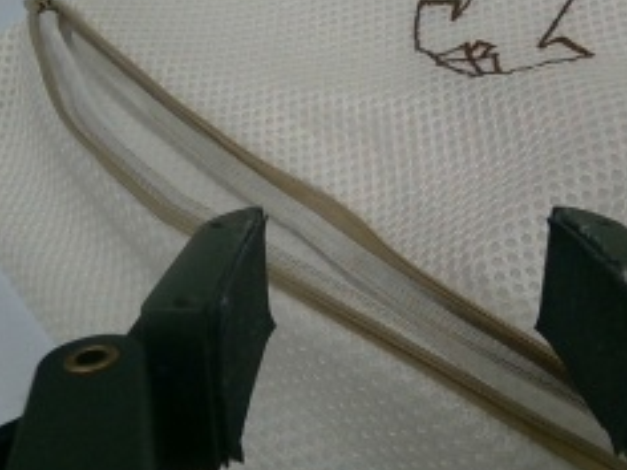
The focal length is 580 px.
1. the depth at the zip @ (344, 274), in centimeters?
~15.6 centimeters
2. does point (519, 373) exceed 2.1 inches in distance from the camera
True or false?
True
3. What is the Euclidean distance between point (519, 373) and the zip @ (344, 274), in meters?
~0.054 meters
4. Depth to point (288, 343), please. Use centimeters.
~14.3 centimeters
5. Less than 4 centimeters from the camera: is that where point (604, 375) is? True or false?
False
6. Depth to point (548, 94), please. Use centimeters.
~16.2 centimeters
